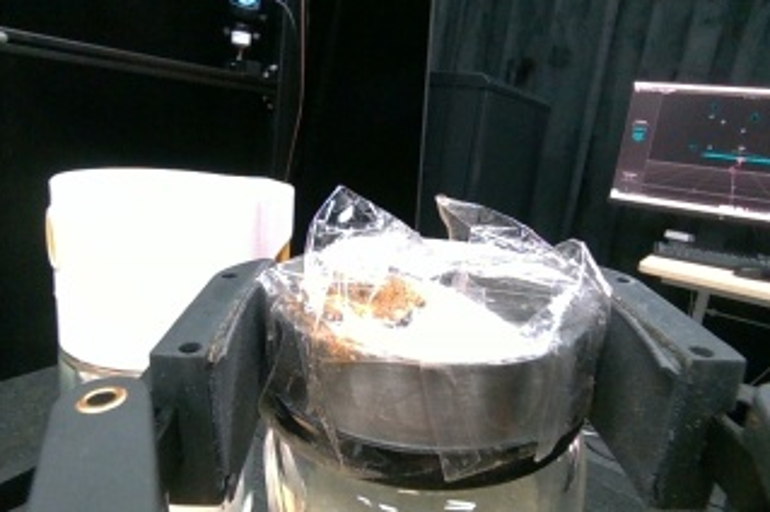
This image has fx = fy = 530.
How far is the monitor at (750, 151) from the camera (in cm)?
143.3
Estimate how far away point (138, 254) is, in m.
0.135
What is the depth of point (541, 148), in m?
1.970
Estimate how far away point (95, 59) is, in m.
1.016
